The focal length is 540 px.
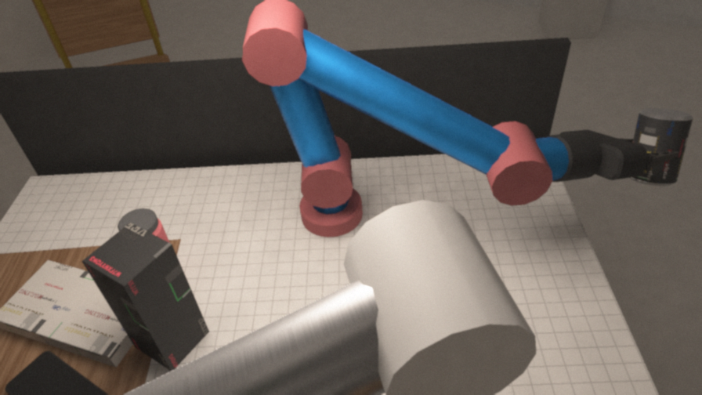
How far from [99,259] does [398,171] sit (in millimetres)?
549

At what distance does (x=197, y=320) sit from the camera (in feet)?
2.414

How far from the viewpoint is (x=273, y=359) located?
0.257 meters

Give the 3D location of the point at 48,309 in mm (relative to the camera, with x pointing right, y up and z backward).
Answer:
(-441, -164, -784)

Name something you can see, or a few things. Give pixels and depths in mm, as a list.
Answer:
- box [66, 314]: 776 mm
- can [662, 139]: 817 mm

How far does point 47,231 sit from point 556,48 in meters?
0.942

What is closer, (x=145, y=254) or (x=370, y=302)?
(x=370, y=302)

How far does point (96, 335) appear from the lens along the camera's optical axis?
29.36 inches

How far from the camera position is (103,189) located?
1021 mm

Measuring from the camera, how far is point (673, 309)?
1.799 metres

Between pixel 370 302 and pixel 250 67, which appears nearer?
pixel 370 302

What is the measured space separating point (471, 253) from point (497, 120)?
0.808m

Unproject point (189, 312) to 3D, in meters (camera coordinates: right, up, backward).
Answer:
(-0.215, -0.153, -0.716)

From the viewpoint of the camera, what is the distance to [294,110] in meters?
0.743

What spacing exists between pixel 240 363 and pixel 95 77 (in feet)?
2.792

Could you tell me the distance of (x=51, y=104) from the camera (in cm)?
99.1

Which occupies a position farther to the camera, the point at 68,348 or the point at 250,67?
the point at 68,348

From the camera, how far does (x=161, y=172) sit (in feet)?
3.434
